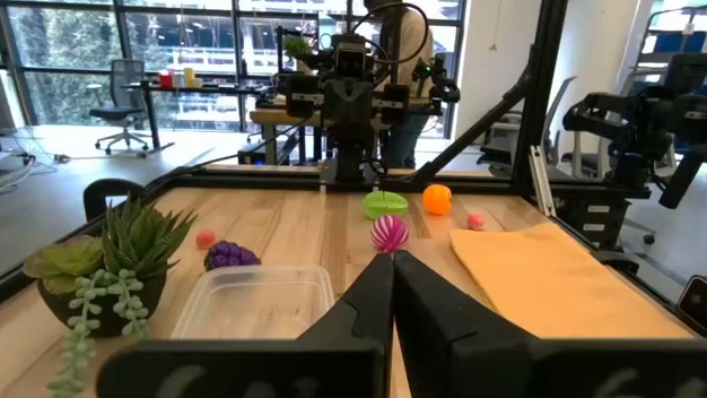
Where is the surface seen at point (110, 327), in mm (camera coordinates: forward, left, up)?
(322, 216, -114)

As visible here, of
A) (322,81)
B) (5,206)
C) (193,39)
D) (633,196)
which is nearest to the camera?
(322,81)

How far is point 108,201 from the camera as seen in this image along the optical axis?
628 mm

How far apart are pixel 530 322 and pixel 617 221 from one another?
0.596m

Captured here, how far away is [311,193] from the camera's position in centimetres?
74.0

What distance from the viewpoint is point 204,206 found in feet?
2.166

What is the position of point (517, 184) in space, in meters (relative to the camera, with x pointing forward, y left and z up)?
(0.779, -0.351, 0.030)

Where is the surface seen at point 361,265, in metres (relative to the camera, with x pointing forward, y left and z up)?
(0.479, -0.011, -0.087)

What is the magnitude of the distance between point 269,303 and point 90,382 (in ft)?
0.511

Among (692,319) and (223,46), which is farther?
(223,46)

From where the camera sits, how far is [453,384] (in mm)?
56

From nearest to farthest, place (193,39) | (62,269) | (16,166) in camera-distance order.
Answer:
(62,269) → (16,166) → (193,39)

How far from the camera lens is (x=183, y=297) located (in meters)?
0.400

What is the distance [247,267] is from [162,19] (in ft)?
15.426

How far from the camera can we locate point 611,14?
143.02 inches

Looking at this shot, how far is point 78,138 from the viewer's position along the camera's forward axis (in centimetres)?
426.2

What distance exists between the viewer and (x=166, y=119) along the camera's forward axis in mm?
4376

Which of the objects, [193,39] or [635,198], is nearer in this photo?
[635,198]

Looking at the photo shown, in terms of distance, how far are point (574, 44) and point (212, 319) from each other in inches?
176.33

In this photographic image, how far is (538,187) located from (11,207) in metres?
3.486

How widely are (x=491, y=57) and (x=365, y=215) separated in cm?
457.9

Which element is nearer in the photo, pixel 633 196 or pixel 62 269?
pixel 62 269

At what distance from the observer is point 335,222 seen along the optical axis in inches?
24.07
